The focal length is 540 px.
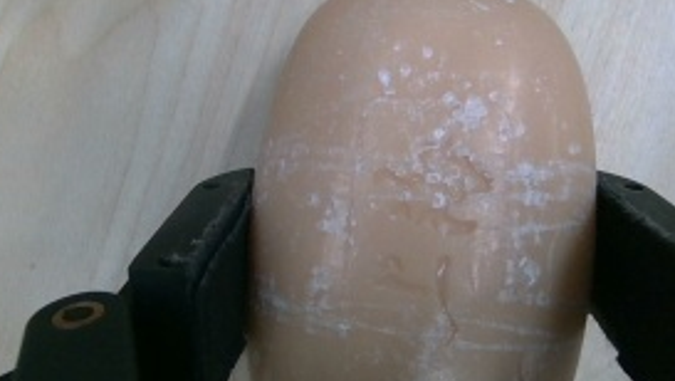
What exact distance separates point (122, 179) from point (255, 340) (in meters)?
0.058

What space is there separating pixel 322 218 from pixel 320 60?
25mm

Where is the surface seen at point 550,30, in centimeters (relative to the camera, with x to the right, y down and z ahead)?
(3.5, -2.6, 8.4)

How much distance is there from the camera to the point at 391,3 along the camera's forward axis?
0.082 meters

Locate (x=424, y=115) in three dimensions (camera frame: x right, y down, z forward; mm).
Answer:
(12, -11, 76)

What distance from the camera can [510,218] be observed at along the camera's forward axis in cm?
7.4

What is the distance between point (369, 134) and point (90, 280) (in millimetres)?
80

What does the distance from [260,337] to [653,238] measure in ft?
0.192

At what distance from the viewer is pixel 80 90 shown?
123 millimetres

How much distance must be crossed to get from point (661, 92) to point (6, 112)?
0.149 meters

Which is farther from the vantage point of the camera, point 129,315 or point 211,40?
point 211,40

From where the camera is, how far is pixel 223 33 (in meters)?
0.121

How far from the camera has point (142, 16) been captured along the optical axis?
12.2 centimetres

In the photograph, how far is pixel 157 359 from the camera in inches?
2.75

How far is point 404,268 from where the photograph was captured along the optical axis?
7.3 cm

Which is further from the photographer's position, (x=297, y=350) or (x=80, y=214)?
(x=80, y=214)

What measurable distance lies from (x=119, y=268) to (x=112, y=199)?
0.051 feet

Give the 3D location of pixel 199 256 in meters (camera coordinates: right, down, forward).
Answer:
(-0.018, 0.008, 0.070)

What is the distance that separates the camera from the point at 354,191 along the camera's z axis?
0.075 m

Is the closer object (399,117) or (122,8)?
(399,117)

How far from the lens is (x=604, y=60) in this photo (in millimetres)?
118
